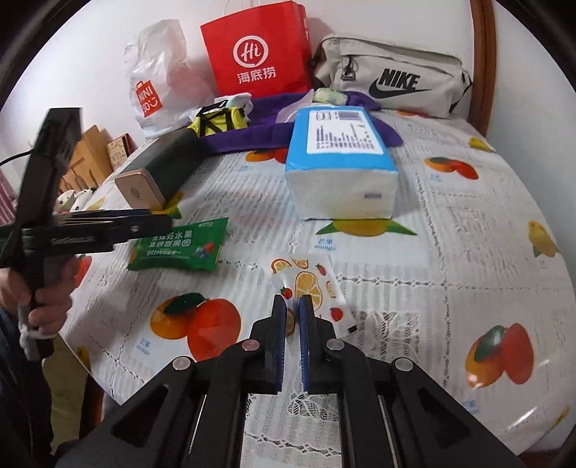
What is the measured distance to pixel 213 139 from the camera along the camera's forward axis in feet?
0.970

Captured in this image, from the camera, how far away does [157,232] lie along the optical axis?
16.6 centimetres

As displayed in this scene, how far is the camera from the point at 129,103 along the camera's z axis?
0.558m

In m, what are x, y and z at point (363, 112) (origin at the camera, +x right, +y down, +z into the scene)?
(0.085, -0.157, 0.222)

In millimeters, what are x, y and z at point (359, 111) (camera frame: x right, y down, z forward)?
(81, -161, 225)

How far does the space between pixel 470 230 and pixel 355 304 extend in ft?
0.467

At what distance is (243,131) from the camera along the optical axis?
28.5 cm

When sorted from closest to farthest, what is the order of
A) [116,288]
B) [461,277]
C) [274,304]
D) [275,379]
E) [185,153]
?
1. [275,379]
2. [274,304]
3. [461,277]
4. [116,288]
5. [185,153]

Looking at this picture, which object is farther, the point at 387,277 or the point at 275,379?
the point at 387,277

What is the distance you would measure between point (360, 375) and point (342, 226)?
0.144m

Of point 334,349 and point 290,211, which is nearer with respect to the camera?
point 334,349

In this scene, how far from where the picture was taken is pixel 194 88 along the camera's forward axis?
0.414m

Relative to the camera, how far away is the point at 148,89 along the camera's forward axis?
0.357m

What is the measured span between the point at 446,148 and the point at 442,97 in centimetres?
20.0

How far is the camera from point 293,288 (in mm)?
136

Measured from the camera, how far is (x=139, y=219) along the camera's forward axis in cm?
14.7

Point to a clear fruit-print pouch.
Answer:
(310, 284)

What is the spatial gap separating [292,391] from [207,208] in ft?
0.664
